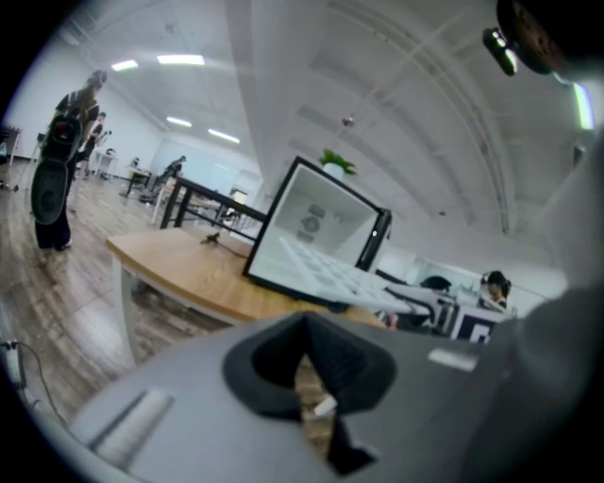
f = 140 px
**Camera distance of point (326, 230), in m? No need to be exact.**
0.7 meters.

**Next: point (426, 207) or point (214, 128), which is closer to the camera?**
Point (214, 128).

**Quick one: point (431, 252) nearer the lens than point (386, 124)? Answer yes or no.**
No.

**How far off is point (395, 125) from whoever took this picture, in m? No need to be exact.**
1.8 meters.

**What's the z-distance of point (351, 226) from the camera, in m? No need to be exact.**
0.7 meters.

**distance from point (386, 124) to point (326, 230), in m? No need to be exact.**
2.8 meters.

